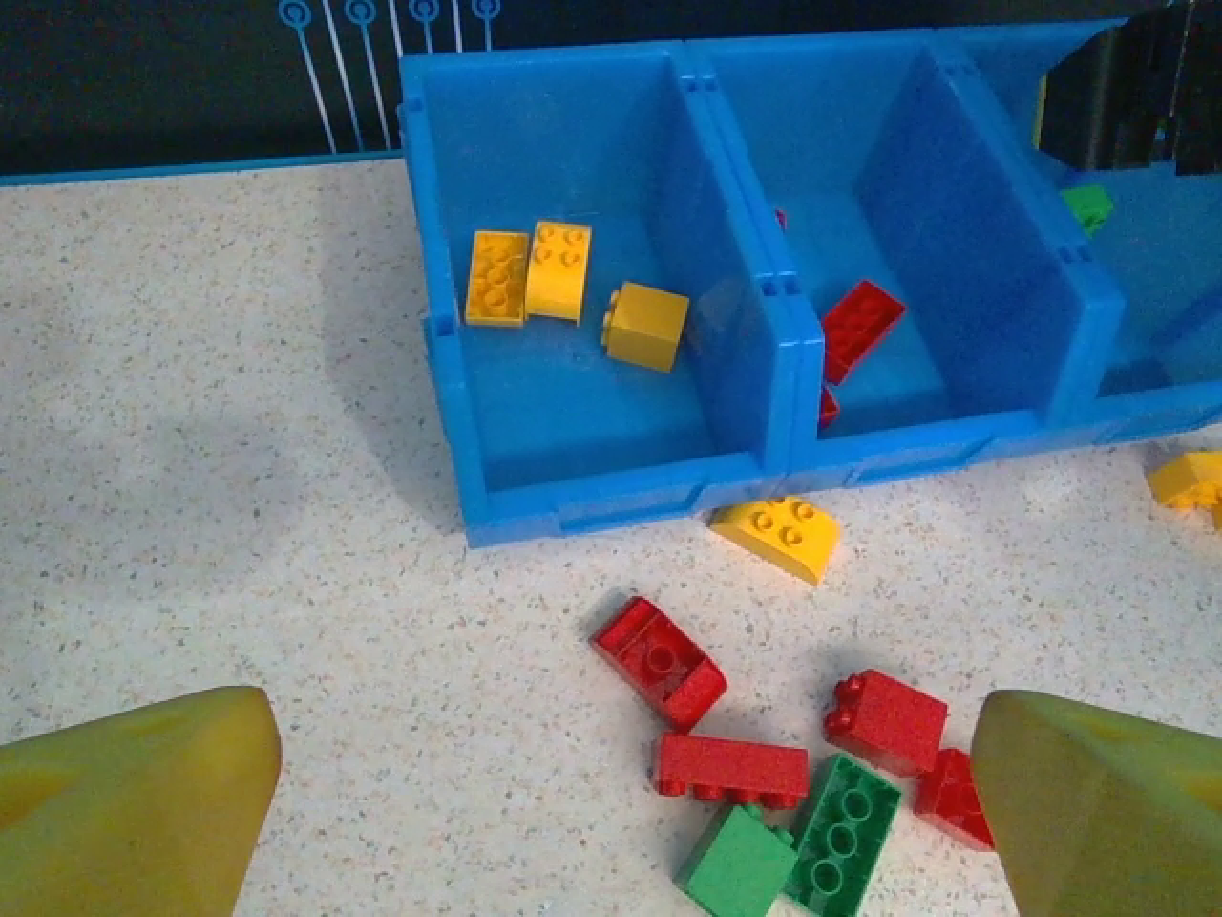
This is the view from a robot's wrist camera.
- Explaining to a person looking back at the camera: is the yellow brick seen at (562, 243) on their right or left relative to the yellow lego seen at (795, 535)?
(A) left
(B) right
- B
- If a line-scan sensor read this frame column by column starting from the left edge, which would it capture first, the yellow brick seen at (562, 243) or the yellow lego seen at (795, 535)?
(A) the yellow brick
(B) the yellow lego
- A
